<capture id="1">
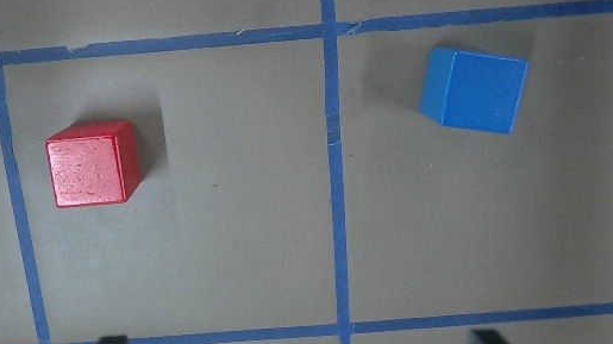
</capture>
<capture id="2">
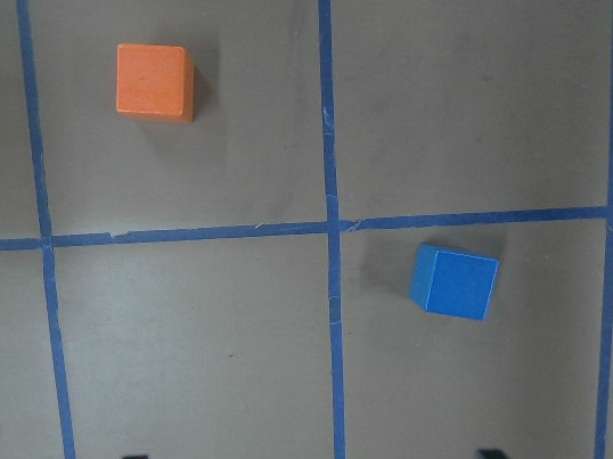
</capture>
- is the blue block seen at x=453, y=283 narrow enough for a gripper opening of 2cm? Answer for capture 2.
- Nope.
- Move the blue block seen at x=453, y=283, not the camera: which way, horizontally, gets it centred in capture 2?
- Left.
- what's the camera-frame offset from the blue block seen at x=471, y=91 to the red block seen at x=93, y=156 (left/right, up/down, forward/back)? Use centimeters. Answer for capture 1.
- Left by 24.5cm, down by 4.2cm and forward by 1.3cm.
